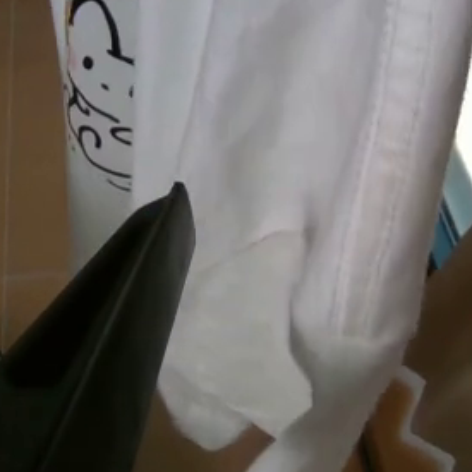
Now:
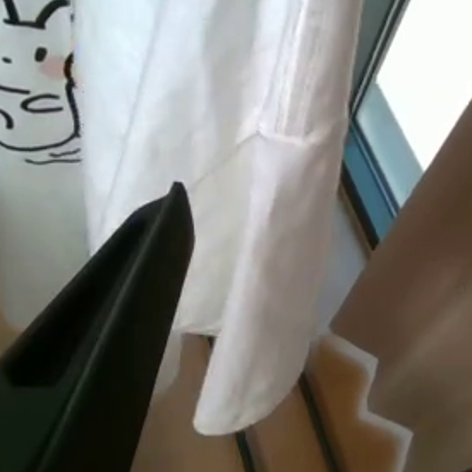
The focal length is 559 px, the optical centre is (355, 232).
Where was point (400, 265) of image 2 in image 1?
[458, 289]
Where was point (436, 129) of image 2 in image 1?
out of view
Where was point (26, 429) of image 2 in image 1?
on the gripper
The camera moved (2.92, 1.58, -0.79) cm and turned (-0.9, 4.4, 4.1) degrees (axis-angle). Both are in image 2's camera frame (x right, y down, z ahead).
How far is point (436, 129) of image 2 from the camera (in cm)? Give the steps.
Same point in image 1: out of view, so can't triangulate
Estimated depth ≈ 133.2 cm
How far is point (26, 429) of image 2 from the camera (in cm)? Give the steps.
Same point in image 1: it moves with the camera, so can't triangulate
Estimated depth ≈ 8.1 cm
